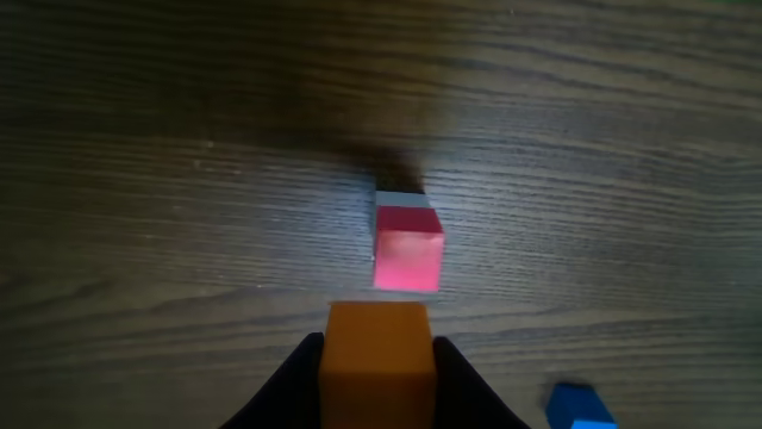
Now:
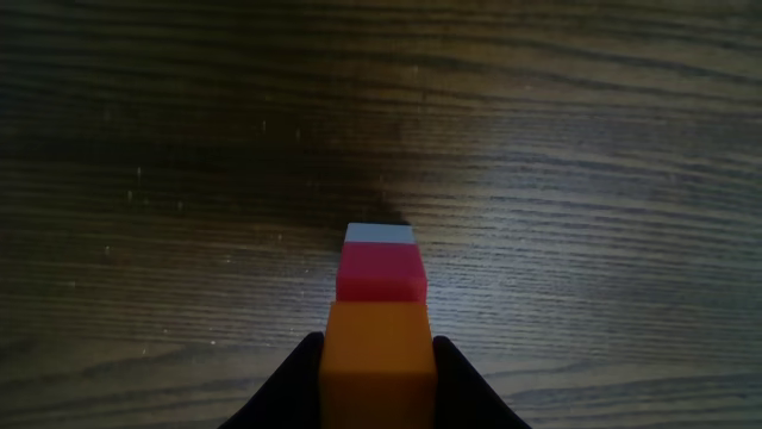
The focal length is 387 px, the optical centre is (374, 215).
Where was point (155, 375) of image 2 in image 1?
[211, 312]
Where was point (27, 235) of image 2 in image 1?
[111, 195]
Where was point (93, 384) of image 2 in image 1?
[160, 318]
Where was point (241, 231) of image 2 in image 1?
[287, 196]
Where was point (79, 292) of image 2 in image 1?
[151, 243]
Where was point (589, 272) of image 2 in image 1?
[567, 235]
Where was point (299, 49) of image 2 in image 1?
[342, 48]
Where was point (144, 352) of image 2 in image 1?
[203, 292]
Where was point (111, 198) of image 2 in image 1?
[181, 166]
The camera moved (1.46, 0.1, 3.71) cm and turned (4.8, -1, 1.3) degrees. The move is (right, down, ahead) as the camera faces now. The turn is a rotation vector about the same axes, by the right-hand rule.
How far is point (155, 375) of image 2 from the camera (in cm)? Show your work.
Match in image 1: (211, 312)
Lens distortion: small
Corrected for the turn = (211, 312) rotated by (-4.8, 1, -1.3) degrees = (218, 350)
Shift in x = 218 - 155 = 63 px
Pixels from centre = 218 - 374 = -156 px
Depth = (focal length * move right - pixels from centre * move ahead) / shift = (387 * 1.46 - (-156) * 3.71) / 63 = (565.02 - (-578.76)) / 63 = 1143.78 / 63 = 18.2 cm
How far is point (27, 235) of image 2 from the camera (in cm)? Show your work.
Match in image 1: (111, 195)
Lens distortion: small
Corrected for the turn = (111, 195) rotated by (-4.8, 1, -1.3) degrees = (121, 233)
Shift in x = 121 - 27 = 94 px
Pixels from centre = 121 - 374 = -253 px
Depth = (focal length * move right - pixels from centre * move ahead) / shift = (387 * 1.46 - (-253) * 3.71) / 94 = (565.02 - (-938.63)) / 94 = 1503.65 / 94 = 16.0 cm
